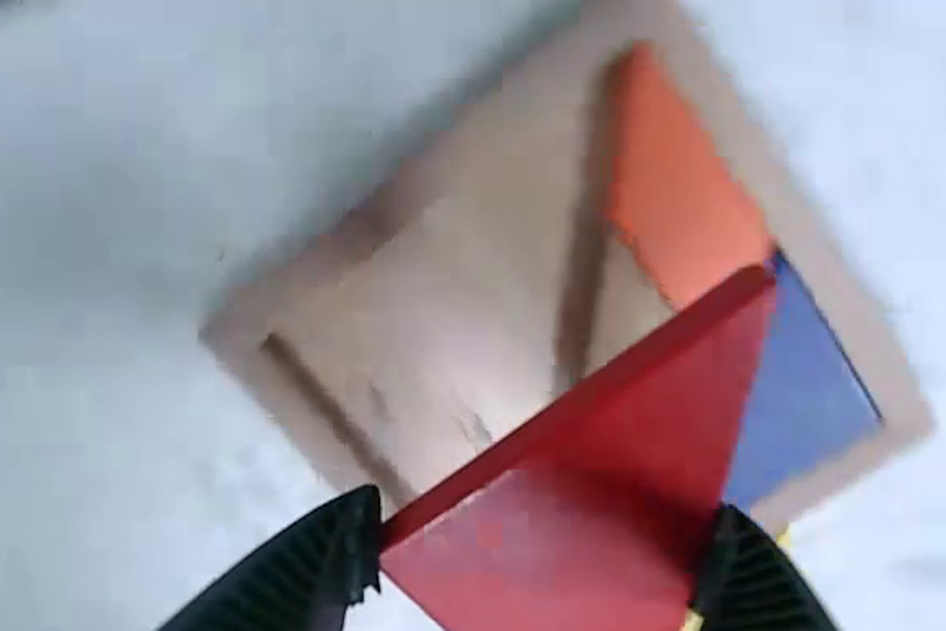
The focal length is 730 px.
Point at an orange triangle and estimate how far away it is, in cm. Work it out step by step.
Pixel: (677, 181)
Edges: (606, 213), (713, 143)
Apparent size = √((713 - 606)² + (213 - 143)²) = 128 px
Real size ≈ 2.4 cm
Depth = focal length · real size / apparent size = 730 · 2.4 / 128 = 13.7 cm
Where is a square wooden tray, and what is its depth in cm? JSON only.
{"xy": [393, 229], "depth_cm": 15.4}
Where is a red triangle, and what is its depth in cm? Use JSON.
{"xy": [587, 605], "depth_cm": 12.7}
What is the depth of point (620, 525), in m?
0.120
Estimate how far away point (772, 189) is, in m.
0.149
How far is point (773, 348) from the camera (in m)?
0.159
